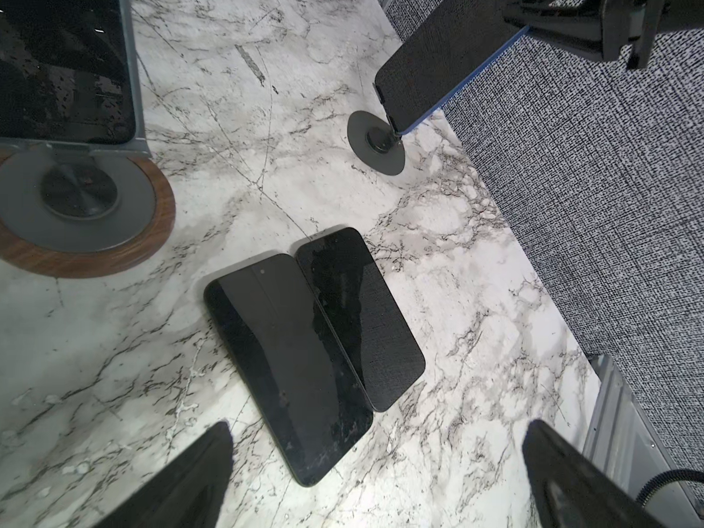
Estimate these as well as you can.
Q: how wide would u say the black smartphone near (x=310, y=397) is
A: 7.0 cm
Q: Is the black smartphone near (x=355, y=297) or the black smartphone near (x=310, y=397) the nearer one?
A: The black smartphone near (x=310, y=397)
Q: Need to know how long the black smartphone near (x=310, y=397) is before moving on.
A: 14.5 cm
